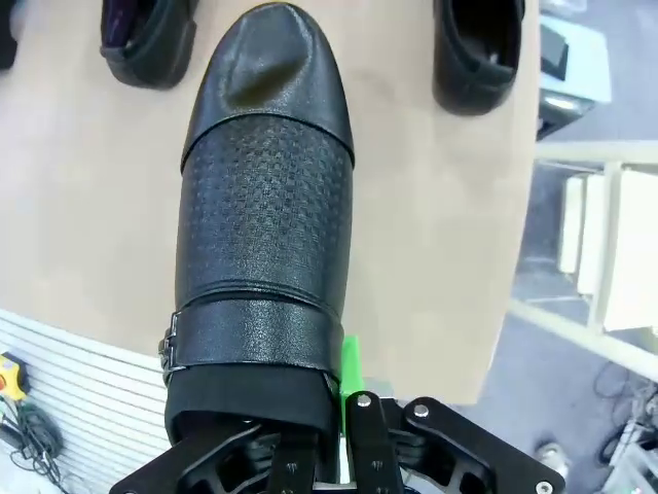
How much farther the spot at column 434, row 294 is than the spot at column 197, row 137 from the camera: 22.7 cm.
How much farther the spot at column 604, row 95 is than the spot at column 413, row 124 from the camera: 34.3 cm.
How much farther the spot at column 628, row 84 is than the spot at column 205, row 130 from the camera: 85.2 cm.
Taking depth into account, the spot at column 197, row 137 and the spot at column 562, row 266 are 123.0 cm apart.
In the real scene, the spot at column 434, row 294 and the spot at column 604, row 95 are separated by 77.4 cm, point to point.
The vector from the spot at column 413, row 124 to the spot at column 205, row 130 has a length of 24.5 cm.
The range from the camera to the spot at column 562, row 266 is 105.1 cm.
